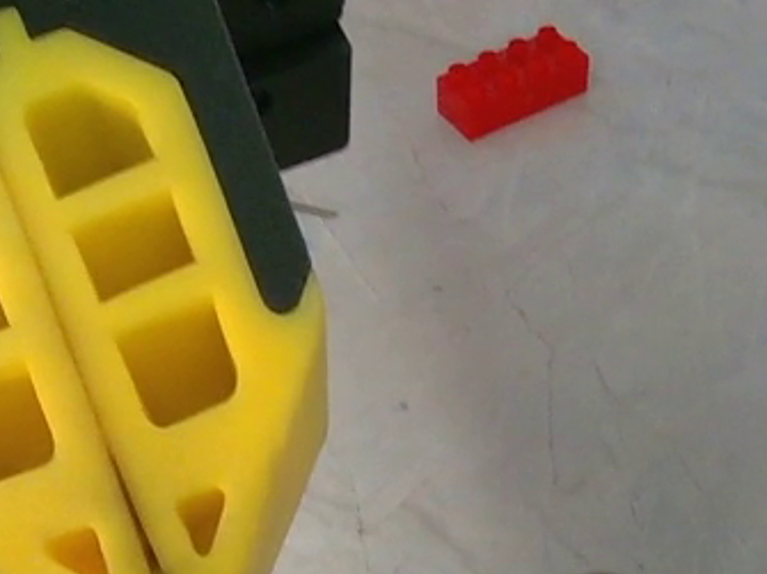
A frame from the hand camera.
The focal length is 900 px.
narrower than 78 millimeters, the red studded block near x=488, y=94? yes
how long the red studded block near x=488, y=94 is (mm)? 69 millimeters
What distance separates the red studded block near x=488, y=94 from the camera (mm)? 407 millimeters
